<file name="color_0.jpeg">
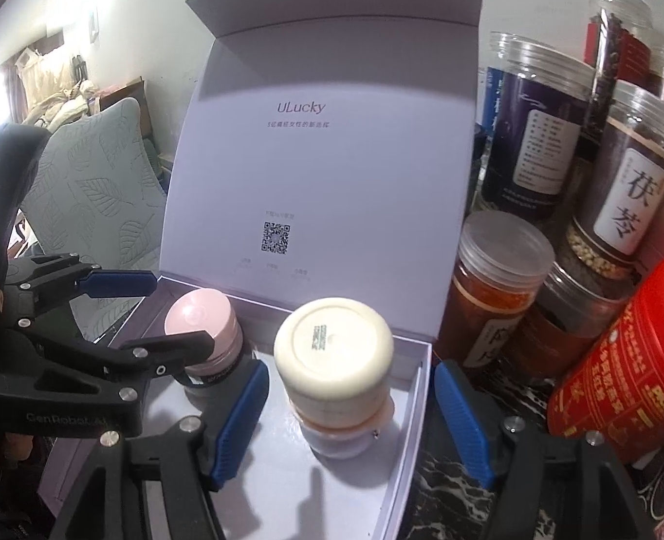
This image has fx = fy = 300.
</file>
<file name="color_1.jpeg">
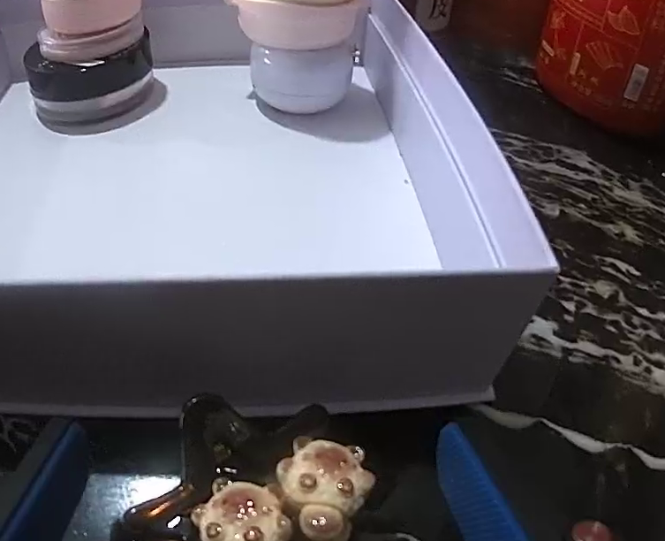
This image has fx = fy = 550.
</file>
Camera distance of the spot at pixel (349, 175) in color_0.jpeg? 17.2 cm
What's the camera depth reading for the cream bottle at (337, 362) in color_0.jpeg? 11.5 cm
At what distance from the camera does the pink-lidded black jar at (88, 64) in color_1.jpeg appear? 21.9 cm
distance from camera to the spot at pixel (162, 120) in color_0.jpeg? 76.2 cm
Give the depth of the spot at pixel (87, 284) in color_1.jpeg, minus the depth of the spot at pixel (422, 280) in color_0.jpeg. -6.0 cm
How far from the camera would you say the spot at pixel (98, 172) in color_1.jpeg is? 21.5 cm
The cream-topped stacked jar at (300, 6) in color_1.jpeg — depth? 21.2 cm
